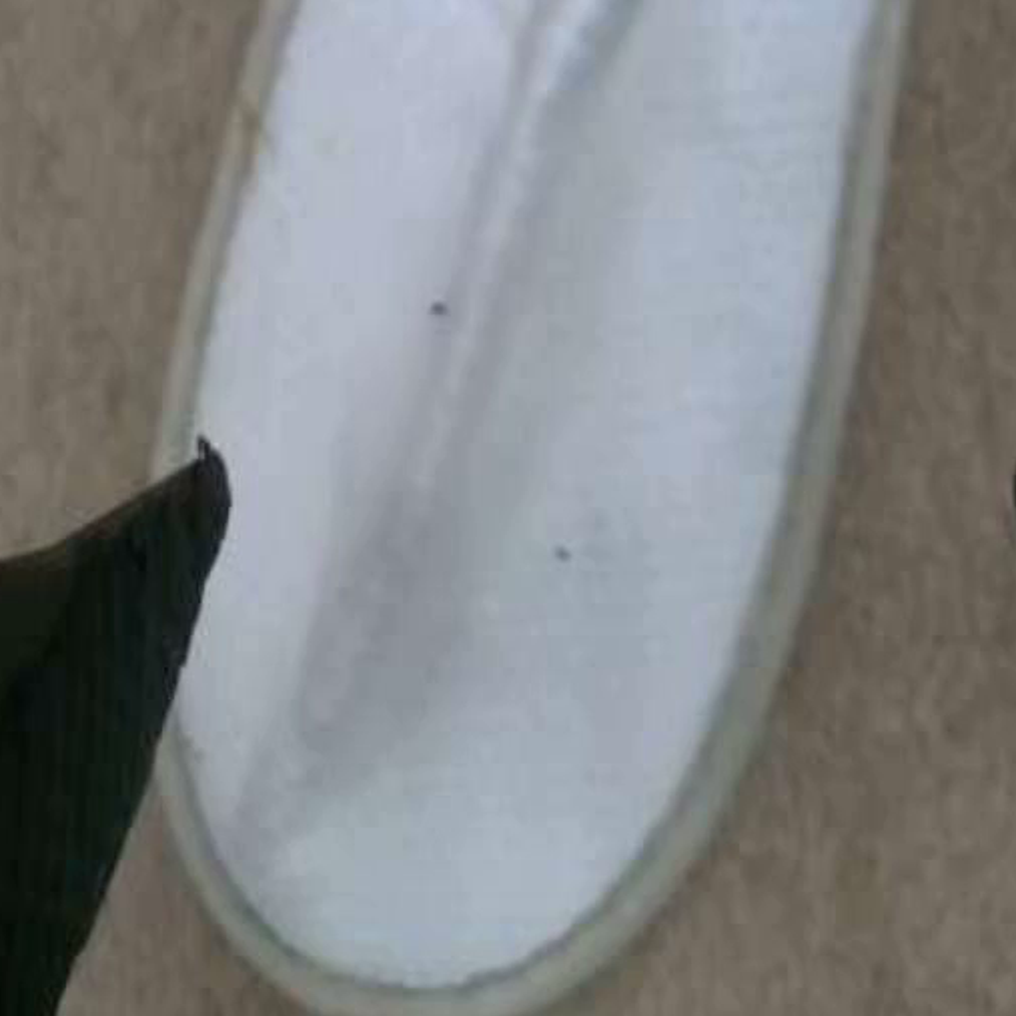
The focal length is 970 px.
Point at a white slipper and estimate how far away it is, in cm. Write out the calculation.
Pixel: (548, 373)
Edge pixels: (183, 328), (837, 426)
Apparent size = √((837 - 183)² + (426 - 328)²) = 661 px
Physical size ≈ 12.0 cm
Distance from the camera = focal length × physical size / apparent size = 970 × 12.0 / 661 = 17.6 cm
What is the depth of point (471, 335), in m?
0.161
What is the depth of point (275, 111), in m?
0.171
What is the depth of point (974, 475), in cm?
17.3
